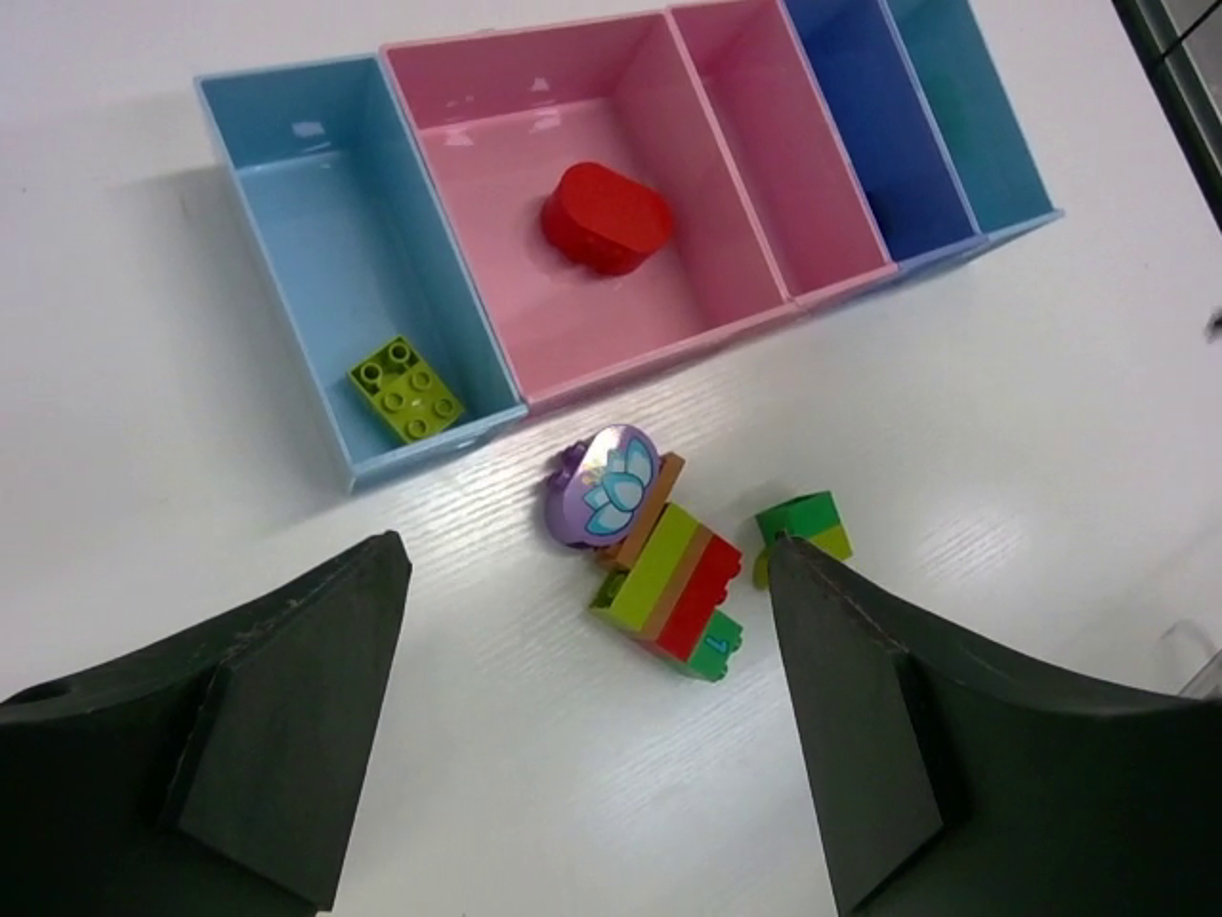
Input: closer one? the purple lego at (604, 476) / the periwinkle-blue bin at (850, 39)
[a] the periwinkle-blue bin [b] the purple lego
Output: [b]
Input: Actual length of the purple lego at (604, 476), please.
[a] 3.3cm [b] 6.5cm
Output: [b]
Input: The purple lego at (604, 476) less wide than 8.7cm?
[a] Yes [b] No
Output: [a]
